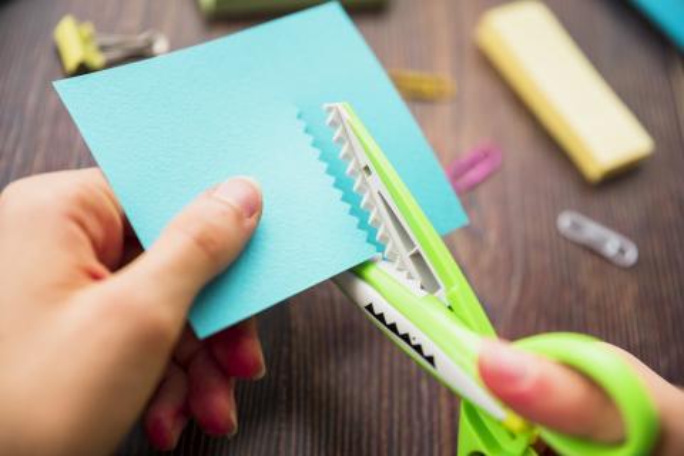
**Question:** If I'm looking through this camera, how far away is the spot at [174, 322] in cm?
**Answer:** 21.9

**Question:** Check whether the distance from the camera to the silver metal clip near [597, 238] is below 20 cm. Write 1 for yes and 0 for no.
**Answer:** 0

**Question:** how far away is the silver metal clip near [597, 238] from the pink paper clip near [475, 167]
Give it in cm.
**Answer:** 4.5

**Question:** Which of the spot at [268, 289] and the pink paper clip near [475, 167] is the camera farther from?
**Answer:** pink paper clip near [475, 167]

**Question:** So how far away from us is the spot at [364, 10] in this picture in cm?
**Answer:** 34.9

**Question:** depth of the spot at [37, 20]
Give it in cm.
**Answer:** 32.8

